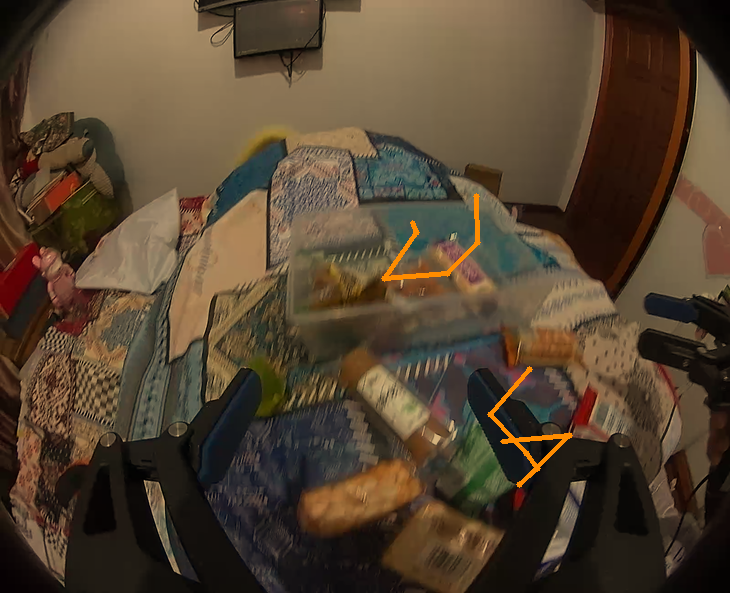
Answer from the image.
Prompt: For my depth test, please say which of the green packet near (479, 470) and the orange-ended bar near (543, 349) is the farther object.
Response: The orange-ended bar

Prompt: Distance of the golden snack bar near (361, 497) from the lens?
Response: Around 13.5 cm

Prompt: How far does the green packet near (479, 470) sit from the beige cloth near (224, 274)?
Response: Around 38.1 cm

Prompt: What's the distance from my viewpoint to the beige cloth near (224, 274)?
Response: Around 36.5 cm

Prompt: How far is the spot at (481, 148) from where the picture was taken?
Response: Around 143.5 cm

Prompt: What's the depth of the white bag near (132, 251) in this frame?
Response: Around 61.0 cm

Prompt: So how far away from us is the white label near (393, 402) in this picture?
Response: Around 19.9 cm

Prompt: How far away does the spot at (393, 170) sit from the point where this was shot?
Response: Around 56.6 cm

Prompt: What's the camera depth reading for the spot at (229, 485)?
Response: Around 17.4 cm

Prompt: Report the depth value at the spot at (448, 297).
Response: Around 22.9 cm

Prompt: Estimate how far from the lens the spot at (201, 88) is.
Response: Around 88.4 cm

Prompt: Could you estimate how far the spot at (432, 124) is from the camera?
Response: Around 129.1 cm

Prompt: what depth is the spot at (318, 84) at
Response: Around 103.9 cm

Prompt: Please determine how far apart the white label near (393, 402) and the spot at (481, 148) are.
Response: Around 171.0 cm

